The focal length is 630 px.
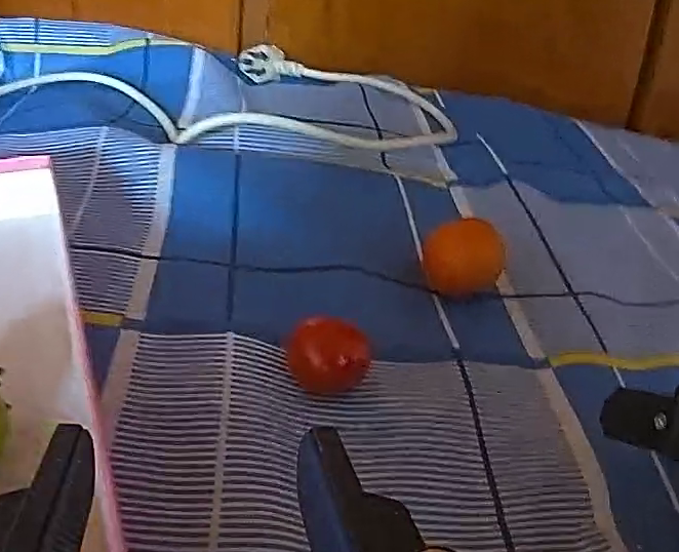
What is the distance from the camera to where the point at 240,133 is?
365 millimetres

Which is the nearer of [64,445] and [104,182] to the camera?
[64,445]

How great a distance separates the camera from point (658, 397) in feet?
0.629

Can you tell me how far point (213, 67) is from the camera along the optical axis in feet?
1.471

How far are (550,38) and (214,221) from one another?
1.280 ft

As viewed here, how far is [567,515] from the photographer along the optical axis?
19.6 cm

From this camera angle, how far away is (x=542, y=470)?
212 millimetres

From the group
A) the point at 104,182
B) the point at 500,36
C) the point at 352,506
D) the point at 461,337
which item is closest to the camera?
the point at 352,506

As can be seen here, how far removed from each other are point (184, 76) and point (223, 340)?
0.274 m

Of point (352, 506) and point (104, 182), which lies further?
point (104, 182)

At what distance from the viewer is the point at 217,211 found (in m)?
0.305

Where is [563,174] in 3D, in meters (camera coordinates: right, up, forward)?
(0.164, 0.071, 0.432)

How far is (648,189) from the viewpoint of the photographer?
448 mm

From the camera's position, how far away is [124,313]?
0.237 metres

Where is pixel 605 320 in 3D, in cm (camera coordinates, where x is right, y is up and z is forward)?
(13.7, -2.2, 30.1)

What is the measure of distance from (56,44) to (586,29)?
464mm

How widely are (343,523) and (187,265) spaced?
197 mm

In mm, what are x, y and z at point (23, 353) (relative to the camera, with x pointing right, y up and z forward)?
(-111, -28, 202)

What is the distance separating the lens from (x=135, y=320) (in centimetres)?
23.6

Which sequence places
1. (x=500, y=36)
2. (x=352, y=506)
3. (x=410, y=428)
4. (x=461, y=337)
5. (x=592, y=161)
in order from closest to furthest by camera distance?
(x=352, y=506)
(x=410, y=428)
(x=461, y=337)
(x=592, y=161)
(x=500, y=36)

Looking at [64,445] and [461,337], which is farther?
[461,337]

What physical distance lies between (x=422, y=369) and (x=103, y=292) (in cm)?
13.3

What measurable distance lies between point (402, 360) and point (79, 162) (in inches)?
8.07
